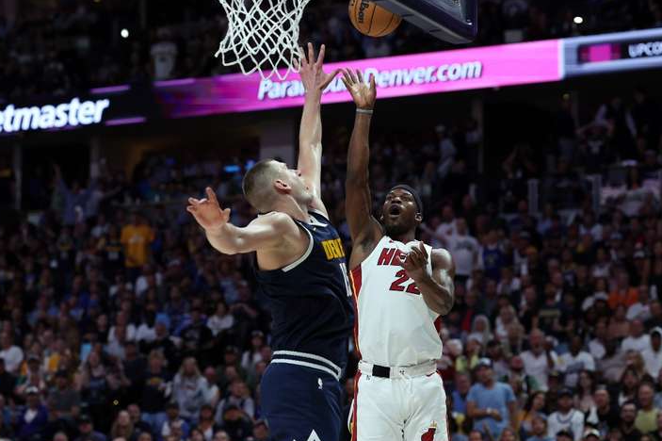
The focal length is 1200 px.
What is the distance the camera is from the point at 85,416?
14.0 meters

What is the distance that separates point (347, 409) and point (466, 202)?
6.16 meters

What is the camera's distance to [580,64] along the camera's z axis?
17.4 metres

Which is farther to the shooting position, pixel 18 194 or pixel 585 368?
pixel 18 194

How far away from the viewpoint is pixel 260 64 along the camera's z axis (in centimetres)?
711

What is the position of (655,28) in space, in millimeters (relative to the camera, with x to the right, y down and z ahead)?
(4610, -2719, 16958)

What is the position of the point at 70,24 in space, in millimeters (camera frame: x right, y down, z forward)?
(-5321, -3986, 24400)

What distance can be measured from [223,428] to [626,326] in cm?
441

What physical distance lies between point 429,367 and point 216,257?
11685 millimetres

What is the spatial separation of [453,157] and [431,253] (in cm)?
1263

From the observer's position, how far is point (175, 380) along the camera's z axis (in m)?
14.1

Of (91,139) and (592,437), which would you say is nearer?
(592,437)

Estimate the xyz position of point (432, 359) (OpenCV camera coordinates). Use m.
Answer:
(0.50, 0.69, 5.92)

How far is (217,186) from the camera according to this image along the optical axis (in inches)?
786

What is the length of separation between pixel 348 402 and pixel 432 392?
20.6ft

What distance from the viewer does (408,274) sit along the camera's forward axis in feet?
18.8

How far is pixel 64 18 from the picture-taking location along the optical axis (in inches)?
970

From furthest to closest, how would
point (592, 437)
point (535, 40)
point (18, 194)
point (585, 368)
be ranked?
point (18, 194), point (535, 40), point (585, 368), point (592, 437)

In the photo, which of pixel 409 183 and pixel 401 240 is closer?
pixel 401 240

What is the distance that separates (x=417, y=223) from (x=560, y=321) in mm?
7610

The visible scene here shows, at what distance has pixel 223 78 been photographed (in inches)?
803

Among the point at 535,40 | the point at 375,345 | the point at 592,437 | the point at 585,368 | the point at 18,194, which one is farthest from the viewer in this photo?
the point at 18,194

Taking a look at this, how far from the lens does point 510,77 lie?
18.0 metres
